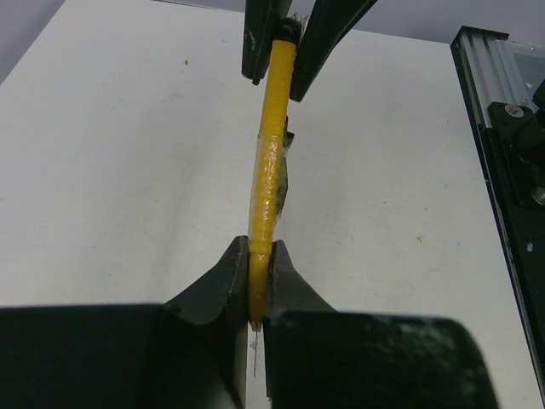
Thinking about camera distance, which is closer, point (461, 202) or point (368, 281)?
point (368, 281)

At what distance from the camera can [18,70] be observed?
492 mm

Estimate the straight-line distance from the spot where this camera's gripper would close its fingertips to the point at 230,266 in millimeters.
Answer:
44

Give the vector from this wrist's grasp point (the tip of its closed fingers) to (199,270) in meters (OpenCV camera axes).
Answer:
(-0.072, 0.051, 0.216)

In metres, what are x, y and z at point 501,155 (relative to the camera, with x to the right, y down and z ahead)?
(0.336, -0.077, 0.483)

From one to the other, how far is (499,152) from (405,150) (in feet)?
0.467

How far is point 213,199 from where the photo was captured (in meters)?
0.411

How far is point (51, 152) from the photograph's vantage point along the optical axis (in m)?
0.426

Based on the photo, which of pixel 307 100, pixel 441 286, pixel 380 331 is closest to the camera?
pixel 380 331

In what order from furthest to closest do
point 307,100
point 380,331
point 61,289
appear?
point 307,100, point 61,289, point 380,331

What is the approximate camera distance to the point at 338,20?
110mm

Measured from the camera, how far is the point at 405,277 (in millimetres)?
380

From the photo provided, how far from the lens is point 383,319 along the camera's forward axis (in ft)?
0.107

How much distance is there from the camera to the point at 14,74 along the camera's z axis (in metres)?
0.487

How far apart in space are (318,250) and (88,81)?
417mm

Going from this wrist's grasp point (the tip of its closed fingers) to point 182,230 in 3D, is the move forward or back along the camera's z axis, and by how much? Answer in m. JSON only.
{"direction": "forward", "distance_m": 0.238}

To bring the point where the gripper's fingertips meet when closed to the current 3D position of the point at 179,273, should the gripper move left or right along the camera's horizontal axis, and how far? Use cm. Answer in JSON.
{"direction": "left", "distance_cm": 9.4}

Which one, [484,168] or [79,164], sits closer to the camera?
[79,164]

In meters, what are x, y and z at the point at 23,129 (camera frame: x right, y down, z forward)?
(-0.328, -0.105, 0.439)

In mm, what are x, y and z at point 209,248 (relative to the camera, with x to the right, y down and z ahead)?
(-70, 45, 379)

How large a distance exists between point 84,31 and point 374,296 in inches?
23.77

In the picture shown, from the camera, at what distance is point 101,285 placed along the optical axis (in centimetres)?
34.8

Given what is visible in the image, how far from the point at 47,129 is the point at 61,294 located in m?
0.234

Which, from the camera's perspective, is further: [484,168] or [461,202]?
[484,168]

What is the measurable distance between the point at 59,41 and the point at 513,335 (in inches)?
29.42

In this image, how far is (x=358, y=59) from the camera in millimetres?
577

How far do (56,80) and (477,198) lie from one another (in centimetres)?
62.1
